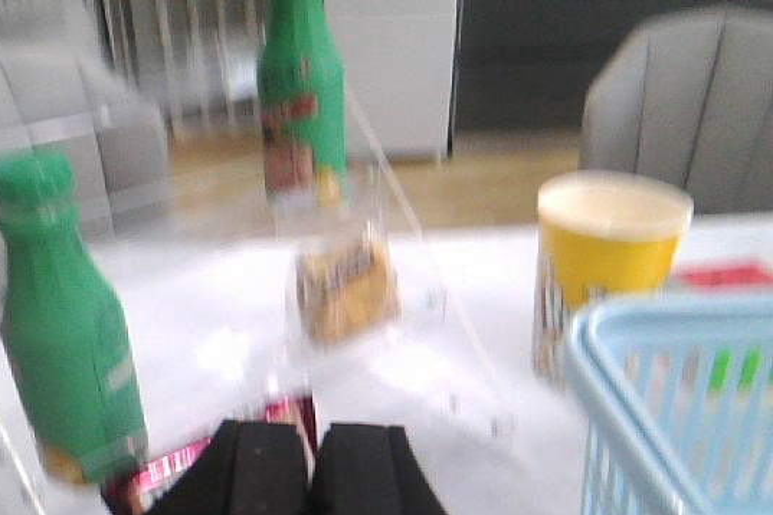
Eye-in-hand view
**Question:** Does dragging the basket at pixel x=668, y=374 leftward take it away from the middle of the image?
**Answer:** no

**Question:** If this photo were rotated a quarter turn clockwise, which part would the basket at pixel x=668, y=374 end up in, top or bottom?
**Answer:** bottom

